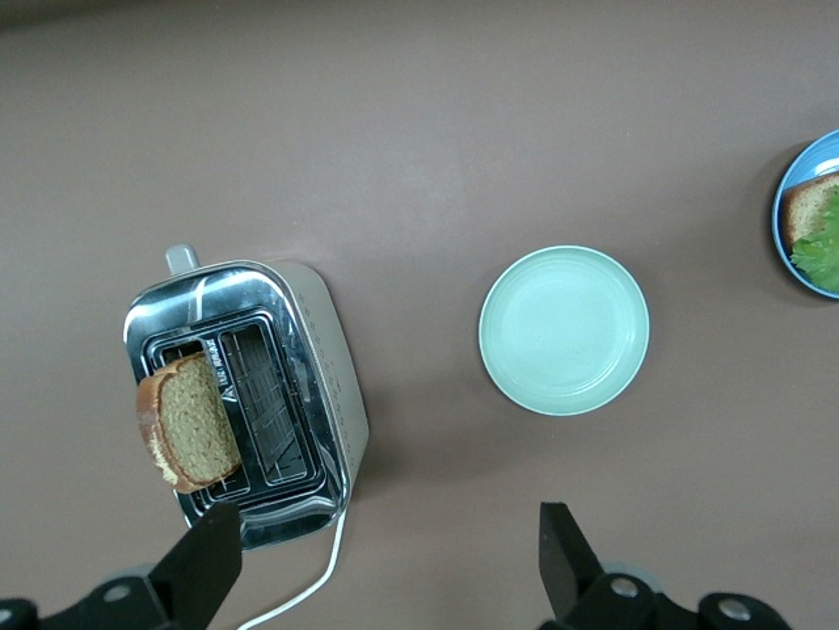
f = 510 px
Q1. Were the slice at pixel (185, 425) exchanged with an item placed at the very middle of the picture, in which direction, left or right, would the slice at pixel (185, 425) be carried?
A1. right

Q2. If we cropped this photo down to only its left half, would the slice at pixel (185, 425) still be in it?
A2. yes

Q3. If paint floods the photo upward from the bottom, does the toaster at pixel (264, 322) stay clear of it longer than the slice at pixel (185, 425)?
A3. yes

